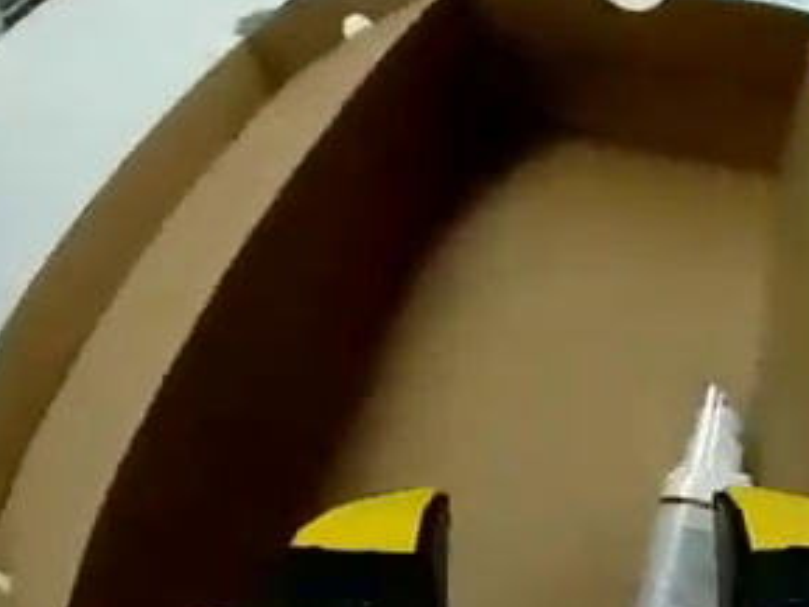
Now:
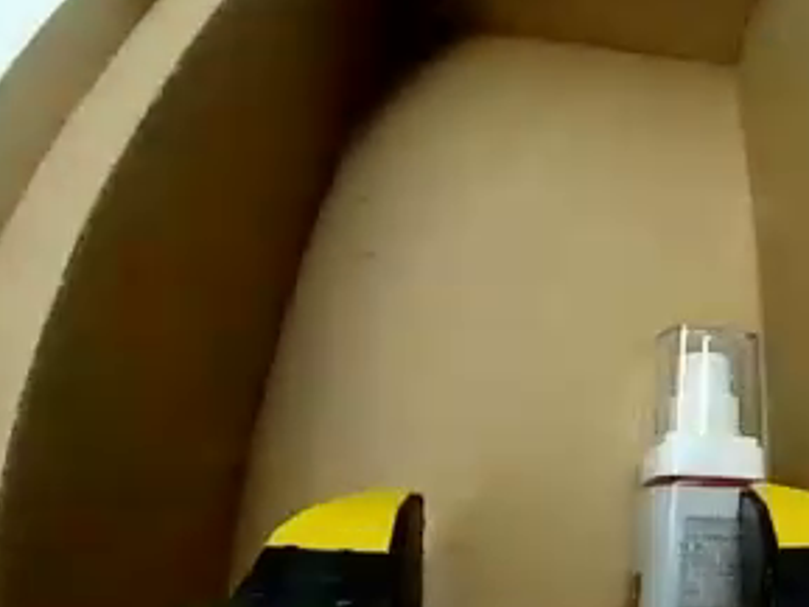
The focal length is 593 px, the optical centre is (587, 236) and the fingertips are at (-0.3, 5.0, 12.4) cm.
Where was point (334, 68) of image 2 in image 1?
[432, 161]
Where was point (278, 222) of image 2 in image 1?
[381, 284]
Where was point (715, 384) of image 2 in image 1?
[723, 431]
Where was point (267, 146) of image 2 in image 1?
[378, 225]
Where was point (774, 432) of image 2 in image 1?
[769, 473]
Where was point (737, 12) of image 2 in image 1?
[772, 125]
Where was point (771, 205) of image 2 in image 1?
[787, 295]
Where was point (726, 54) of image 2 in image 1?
[765, 159]
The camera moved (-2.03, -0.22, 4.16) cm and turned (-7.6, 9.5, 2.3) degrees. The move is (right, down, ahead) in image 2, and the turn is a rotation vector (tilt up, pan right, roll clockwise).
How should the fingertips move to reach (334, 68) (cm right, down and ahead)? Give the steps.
Same point in image 1: (432, 161)
Lens distortion: too large to triangulate
Estimated depth ≈ 18.1 cm
Right of the camera ≈ -8.5 cm
Down from the camera ≈ -5.6 cm
Offset = (right, down, depth) - fingertips = (-8.5, -5.6, 18.1) - (-0.3, 5.0, 12.4) = (-8.2, -10.6, 5.7) cm
Between the fingers? no
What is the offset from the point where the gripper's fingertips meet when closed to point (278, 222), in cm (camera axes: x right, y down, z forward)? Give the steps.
Same point in image 1: (381, 284)
Lens distortion: too large to triangulate
Estimated depth ≈ 15.8 cm
Right of the camera ≈ -9.1 cm
Down from the camera ≈ -0.4 cm
Offset = (right, down, depth) - fingertips = (-9.1, -0.4, 15.8) - (-0.3, 5.0, 12.4) = (-8.8, -5.4, 3.4) cm
Between the fingers? no
